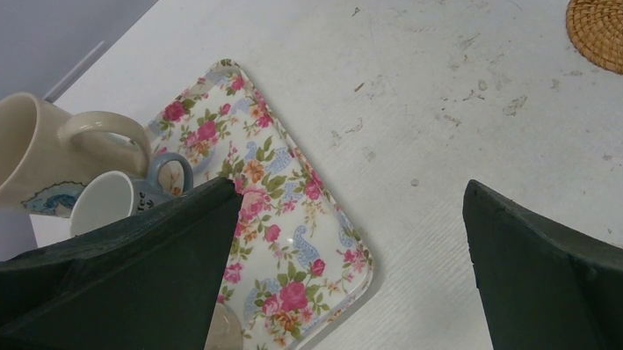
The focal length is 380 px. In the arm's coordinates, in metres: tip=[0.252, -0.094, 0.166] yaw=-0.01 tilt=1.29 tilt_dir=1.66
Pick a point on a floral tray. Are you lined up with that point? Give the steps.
Floral tray: at (298, 271)
Where the gripper would land if lowered straight down: (424, 242)
Offset right in the image ~ -0.107 m
Offset up in the image ~ -0.020 m
Image right, in the arm's axes = (cos(yaw), sin(yaw)) = (cos(-0.01), sin(-0.01)) = (1.000, -0.010)
Image up, in the arm's axes = (-sin(yaw), cos(yaw)) = (0.010, 1.000)
Move = offset right * image right + offset up * image up = -0.107 * (1.000, -0.010) + (-0.020) * (0.010, 1.000) = (-0.107, -0.019) m
Target = tip + move = (0.252, -0.094) + (-0.107, -0.019) = (0.145, -0.113) m
Length of the move = sqrt((-0.107)**2 + (-0.019)**2) = 0.109 m
Lined up (within 0.02 m)? 0.109 >= 0.02, so no
